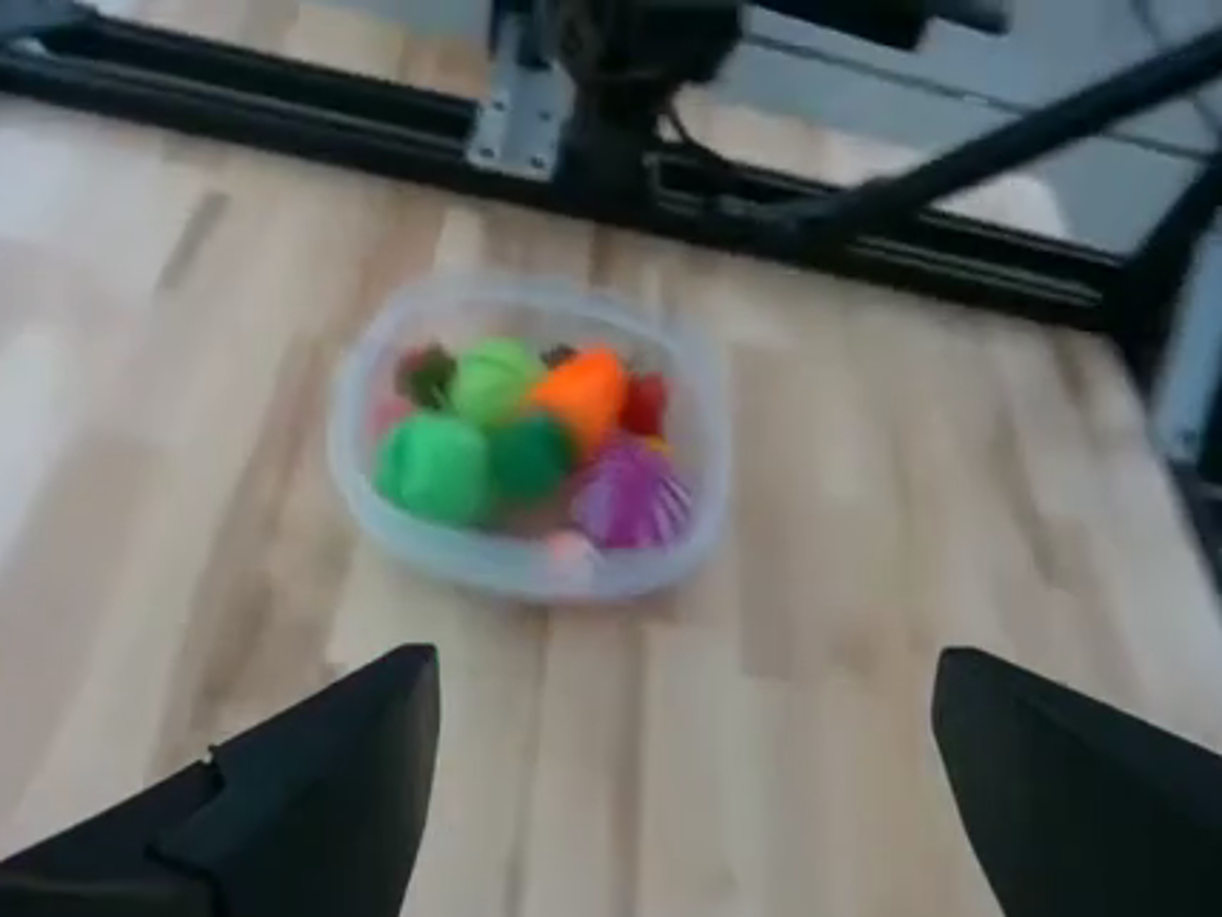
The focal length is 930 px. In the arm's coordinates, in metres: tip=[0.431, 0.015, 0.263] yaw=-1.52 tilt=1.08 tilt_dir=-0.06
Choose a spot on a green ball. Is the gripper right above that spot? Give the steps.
Green ball: at (432, 455)
Spot straight below the gripper: below the picture
Gap right in the picture: about -0.050 m
Gap up in the picture: about 0.257 m
Picture right, in the arm's axes = (cos(yaw), sin(yaw)) = (cos(-1.52), sin(-1.52)) = (0.051, -0.999)
Picture up, in the arm's axes = (-sin(yaw), cos(yaw)) = (0.999, 0.051)
Move = gap right * picture right + gap up * picture up = -0.050 * (0.051, -0.999) + 0.257 * (0.999, 0.051) = (0.254, 0.063) m
Goal = tip + move = (0.431, 0.015) + (0.254, 0.063) = (0.685, 0.078) m
Distance to move = sqrt(0.254^2 + 0.063^2) = 0.262 m
Lined up (within 0.02 m)? 0.262 >= 0.02, so no
